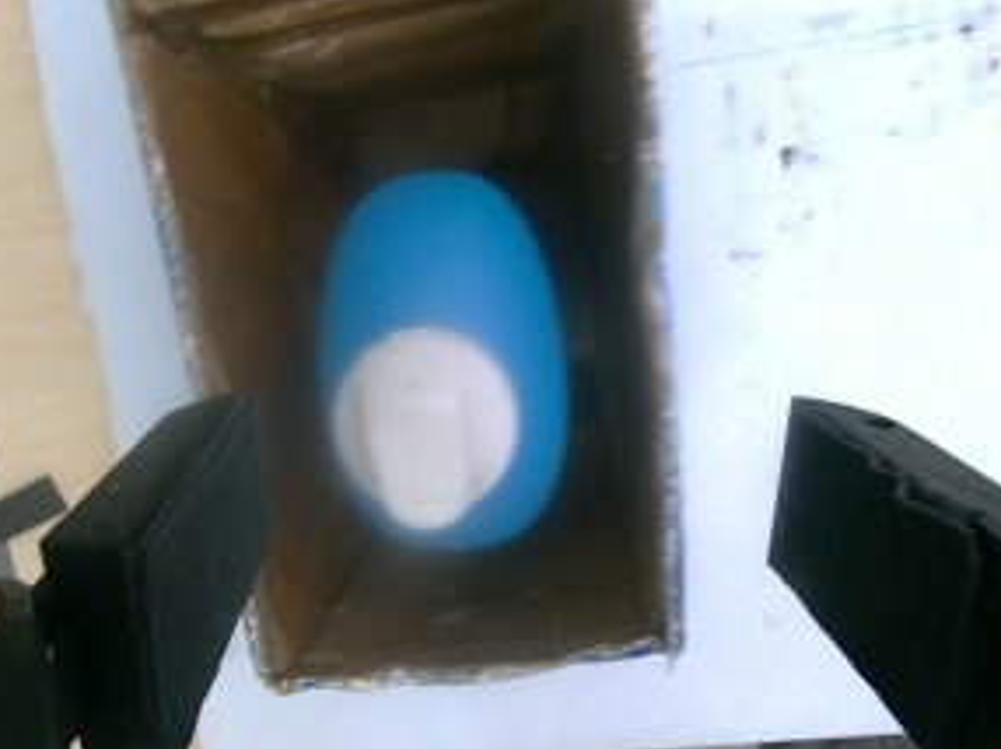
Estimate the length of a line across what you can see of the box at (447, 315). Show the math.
Physical size ≈ 10.1 cm
Edges: (187, 332), (662, 302)
Size in pixels = √((662 − 187)² + (332 − 302)²) = 476 px
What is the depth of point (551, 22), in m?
0.22
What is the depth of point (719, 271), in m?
0.31
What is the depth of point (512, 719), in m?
0.36
